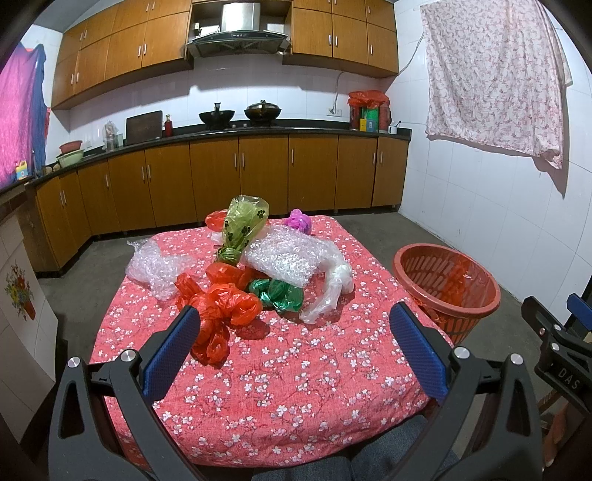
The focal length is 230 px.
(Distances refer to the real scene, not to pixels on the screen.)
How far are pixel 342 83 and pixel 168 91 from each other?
5.859 ft

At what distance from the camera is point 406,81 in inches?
63.99

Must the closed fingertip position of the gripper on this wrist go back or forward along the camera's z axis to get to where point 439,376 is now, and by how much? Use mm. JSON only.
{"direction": "back", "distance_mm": 74}

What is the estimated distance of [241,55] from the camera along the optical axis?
164.0 cm

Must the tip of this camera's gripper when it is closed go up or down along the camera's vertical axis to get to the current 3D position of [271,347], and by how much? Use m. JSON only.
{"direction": "down", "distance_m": 0.097}

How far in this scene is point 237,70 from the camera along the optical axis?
1.712m

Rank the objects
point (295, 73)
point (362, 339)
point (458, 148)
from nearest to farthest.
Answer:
point (362, 339) < point (458, 148) < point (295, 73)

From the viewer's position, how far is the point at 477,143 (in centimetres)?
108.4

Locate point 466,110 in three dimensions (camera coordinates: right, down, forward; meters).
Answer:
(1.226, -0.921, 1.076)

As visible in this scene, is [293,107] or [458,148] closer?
[458,148]

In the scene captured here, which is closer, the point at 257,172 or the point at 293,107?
the point at 257,172

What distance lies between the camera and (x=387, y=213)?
2121 mm

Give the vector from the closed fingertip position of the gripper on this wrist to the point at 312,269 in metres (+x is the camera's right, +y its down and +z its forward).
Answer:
(0.024, 0.005, 0.170)

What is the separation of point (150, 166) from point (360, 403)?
1.895 meters

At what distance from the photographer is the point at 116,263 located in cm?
129.2

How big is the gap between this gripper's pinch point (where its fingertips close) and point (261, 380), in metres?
0.156

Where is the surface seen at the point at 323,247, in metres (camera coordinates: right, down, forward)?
(0.046, 0.012, 0.362)

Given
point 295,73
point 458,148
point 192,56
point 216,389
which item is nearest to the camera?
point 216,389

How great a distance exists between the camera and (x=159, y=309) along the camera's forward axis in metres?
0.319

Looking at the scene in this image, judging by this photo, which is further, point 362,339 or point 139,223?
point 139,223

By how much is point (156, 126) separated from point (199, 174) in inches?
34.08

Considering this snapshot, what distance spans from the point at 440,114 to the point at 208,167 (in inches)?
74.20

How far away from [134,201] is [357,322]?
6.323 ft

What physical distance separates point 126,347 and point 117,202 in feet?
6.023

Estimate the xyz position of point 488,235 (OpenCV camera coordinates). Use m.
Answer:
(1.314, -0.030, 1.130)

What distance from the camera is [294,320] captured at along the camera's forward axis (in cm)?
30.0

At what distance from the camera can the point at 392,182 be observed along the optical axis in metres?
1.991
